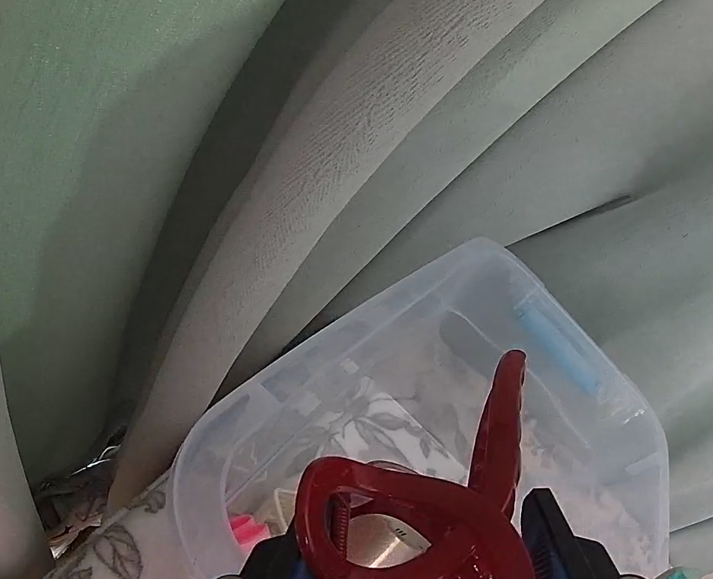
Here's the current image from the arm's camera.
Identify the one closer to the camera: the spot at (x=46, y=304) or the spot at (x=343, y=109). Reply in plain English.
Of the spot at (x=46, y=304) and the spot at (x=343, y=109), the camera is closer to the spot at (x=343, y=109).

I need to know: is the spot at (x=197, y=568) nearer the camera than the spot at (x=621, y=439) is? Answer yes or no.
yes

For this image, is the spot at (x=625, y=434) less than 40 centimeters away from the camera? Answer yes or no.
yes

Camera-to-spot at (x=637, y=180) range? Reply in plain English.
The spot at (x=637, y=180) is at a depth of 31.9 centimeters.

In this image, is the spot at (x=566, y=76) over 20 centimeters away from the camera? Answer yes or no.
yes

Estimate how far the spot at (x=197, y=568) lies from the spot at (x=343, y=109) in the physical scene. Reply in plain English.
The direct distance between the spot at (x=343, y=109) and the spot at (x=197, y=568) works out to 16.6 centimeters.

